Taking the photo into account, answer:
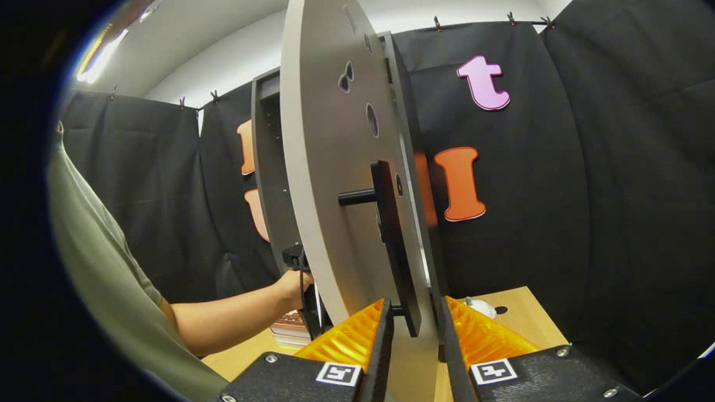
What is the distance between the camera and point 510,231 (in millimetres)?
793

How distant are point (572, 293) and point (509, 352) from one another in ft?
3.440

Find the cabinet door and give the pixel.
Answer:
(326, 211)

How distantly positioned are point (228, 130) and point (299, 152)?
3.206 ft

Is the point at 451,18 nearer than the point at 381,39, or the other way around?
the point at 381,39

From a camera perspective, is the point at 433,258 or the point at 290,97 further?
the point at 433,258

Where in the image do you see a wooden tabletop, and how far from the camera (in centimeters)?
(526, 313), 56.1 centimeters

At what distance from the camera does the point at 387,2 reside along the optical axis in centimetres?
98.6

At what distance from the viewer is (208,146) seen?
0.913 m

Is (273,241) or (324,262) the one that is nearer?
(324,262)

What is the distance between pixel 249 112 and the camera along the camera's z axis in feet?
2.898

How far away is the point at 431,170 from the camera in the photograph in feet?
2.921

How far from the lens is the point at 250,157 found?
2.928 ft

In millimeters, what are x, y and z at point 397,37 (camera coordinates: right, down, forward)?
(139, -852, 906)

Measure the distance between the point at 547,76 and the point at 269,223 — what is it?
1.207 m

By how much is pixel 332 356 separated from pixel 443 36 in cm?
124.5

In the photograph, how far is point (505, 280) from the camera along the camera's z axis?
80.1cm

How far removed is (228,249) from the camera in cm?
95.6

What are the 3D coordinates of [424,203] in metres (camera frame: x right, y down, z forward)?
(0.129, 0.006, 0.471)
